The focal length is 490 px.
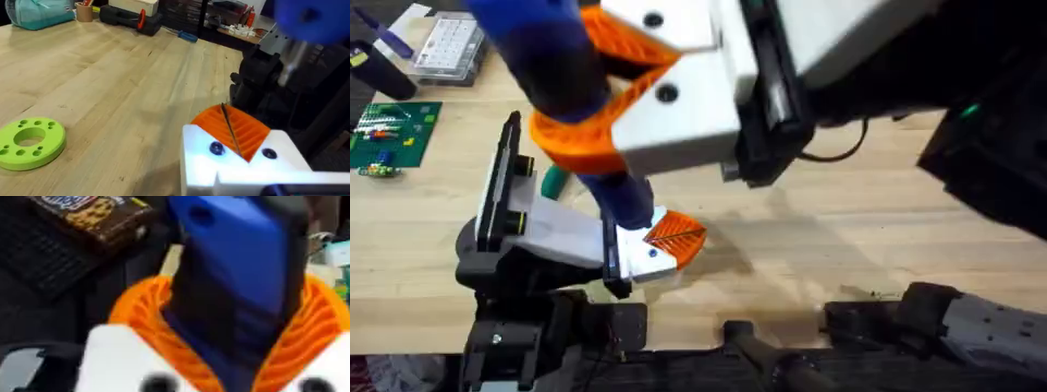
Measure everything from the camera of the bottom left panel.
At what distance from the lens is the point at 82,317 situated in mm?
1142

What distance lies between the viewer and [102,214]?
36.65 inches

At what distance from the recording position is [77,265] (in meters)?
0.88

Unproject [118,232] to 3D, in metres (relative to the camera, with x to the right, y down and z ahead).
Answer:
(-0.101, -0.112, 0.891)

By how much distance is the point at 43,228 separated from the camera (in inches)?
38.32

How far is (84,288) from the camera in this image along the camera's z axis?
34.46 inches

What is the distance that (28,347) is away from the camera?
1.478 feet

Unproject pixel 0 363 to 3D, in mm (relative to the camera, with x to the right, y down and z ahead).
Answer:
(-146, 58, 435)

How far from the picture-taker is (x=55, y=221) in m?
0.97

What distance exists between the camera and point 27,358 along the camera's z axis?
441 millimetres

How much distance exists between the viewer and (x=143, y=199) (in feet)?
4.83
